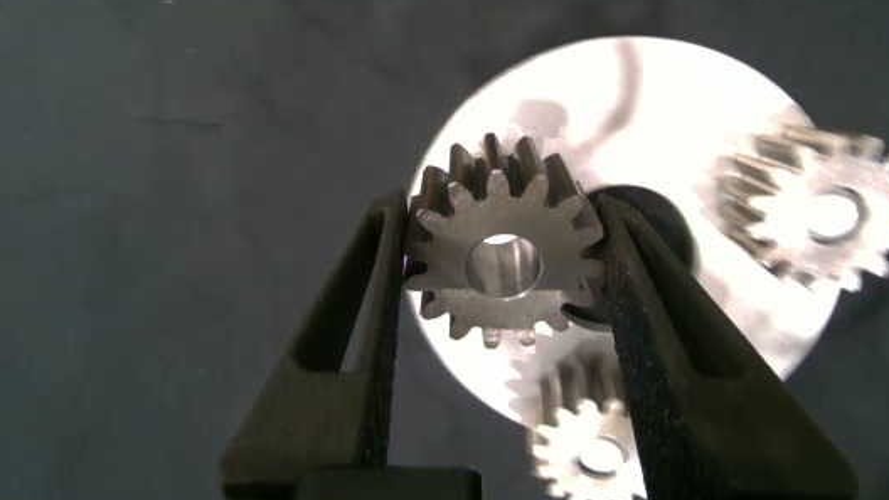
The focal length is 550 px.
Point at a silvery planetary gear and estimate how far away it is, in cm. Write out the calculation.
Position in the image: (505, 226)
Endpoints: (408, 238), (591, 245)
Span in pixels = sqrt((591 - 408)**2 + (245 - 238)**2) = 183 px
Real span ~ 3.7 cm
Distance = focal length * real span / span in pixels = 550 * 3.7 / 183 = 11.1 cm
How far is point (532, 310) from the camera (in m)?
0.117
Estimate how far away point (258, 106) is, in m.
0.183
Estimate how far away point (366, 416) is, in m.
0.071
